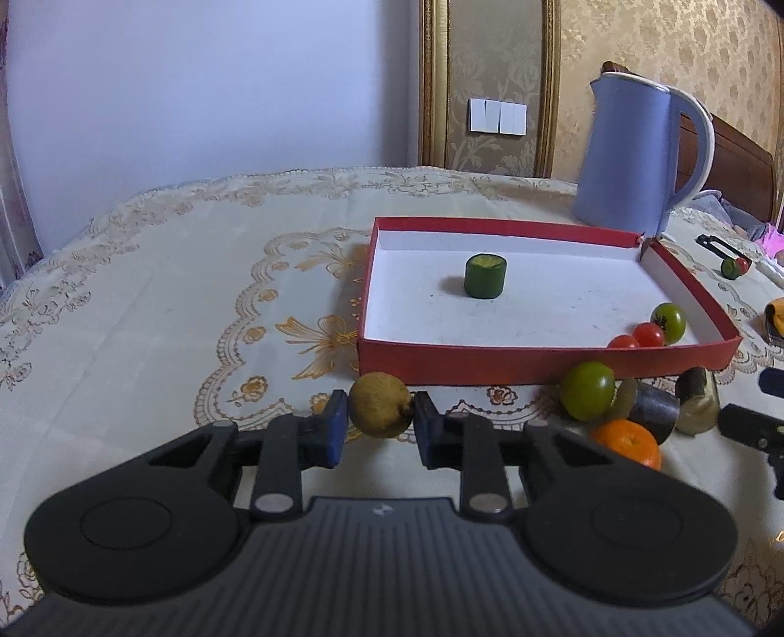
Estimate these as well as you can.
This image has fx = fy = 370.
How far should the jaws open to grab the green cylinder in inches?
Approximately 1.3 inches

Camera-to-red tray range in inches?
Approximately 7.9 inches

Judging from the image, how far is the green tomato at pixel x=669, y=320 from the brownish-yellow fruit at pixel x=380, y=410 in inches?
Approximately 9.6 inches

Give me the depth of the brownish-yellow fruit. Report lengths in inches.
Approximately 5.3 inches

